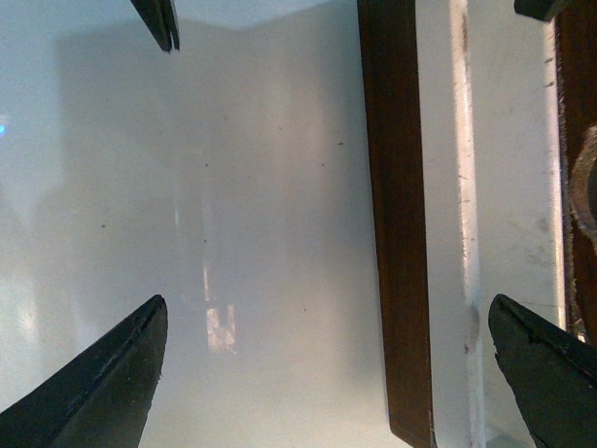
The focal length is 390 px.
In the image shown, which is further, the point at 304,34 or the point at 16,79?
the point at 304,34

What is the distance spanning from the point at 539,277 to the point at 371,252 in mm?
193

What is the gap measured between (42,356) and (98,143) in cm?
11.6

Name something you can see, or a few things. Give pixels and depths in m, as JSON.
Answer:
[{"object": "handle", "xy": [462, 182], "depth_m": 0.108}]

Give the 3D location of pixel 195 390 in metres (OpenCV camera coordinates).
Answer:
(-0.062, 0.101, 0.233)

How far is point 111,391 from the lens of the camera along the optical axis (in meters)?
0.075

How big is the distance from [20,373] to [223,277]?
0.114m

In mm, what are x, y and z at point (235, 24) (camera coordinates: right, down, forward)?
(-42, -133, 257)

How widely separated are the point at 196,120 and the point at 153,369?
18.3 centimetres

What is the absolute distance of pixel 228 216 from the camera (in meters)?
0.248

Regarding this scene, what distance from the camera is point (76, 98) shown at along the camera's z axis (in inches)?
8.26

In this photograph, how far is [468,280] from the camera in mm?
107

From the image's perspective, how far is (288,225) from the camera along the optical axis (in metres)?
0.268

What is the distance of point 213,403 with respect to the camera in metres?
0.238

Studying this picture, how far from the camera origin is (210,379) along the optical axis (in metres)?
0.237

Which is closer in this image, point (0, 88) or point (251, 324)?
point (0, 88)

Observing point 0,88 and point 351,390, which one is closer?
point 0,88

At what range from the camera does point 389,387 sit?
267 millimetres
